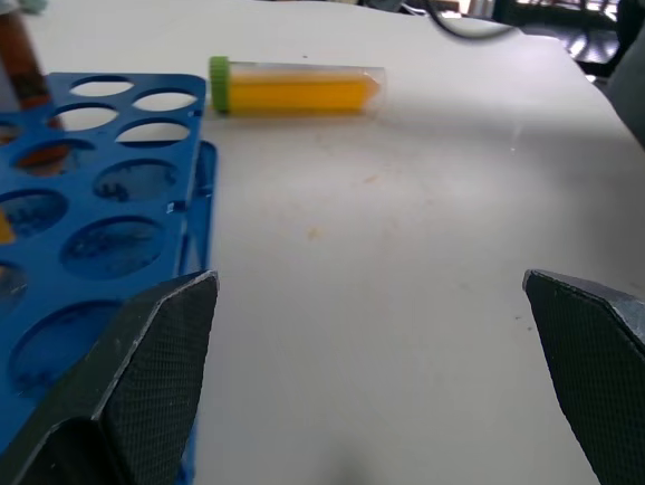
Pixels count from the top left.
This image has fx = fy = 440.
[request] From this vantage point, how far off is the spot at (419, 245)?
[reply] 20.0 centimetres.
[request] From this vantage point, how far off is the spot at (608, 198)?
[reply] 24.0 centimetres.
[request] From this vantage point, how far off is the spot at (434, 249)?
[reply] 19.8 centimetres.
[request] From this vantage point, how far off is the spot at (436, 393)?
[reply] 14.1 centimetres.
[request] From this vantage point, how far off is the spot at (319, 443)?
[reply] 12.7 centimetres.
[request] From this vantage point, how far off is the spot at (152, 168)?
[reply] 17.3 centimetres.
